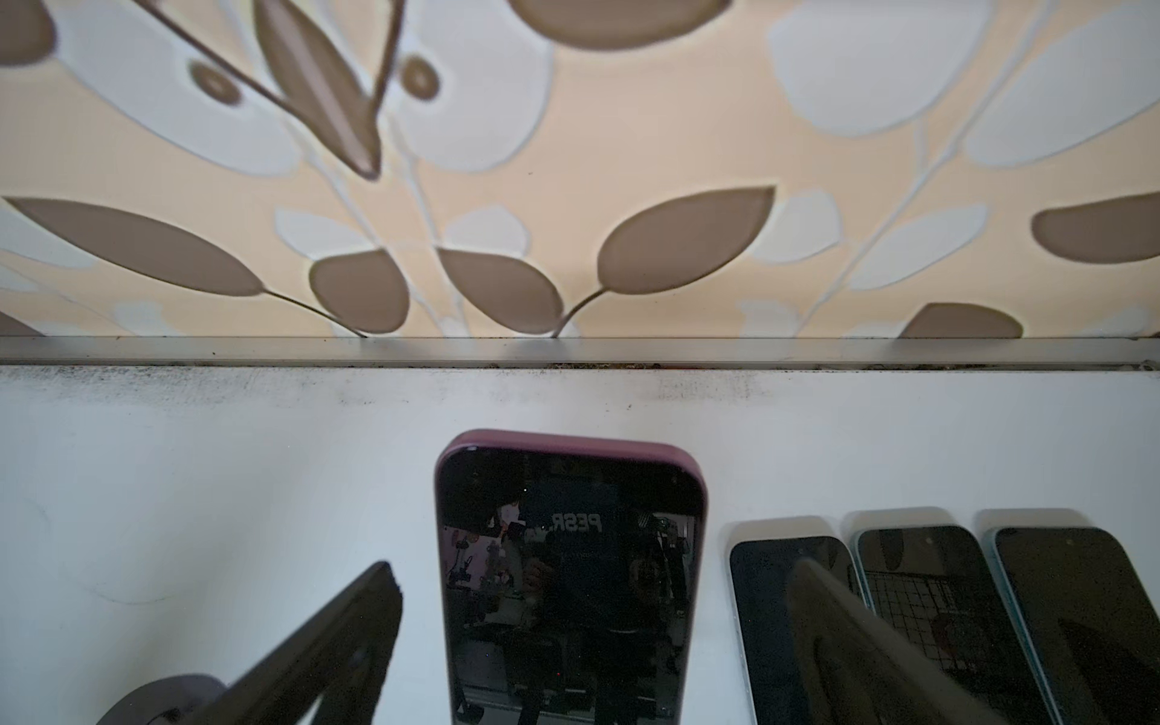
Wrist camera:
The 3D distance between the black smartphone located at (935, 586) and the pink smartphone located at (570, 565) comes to 23.8 cm.
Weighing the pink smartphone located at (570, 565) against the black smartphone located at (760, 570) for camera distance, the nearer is the pink smartphone.
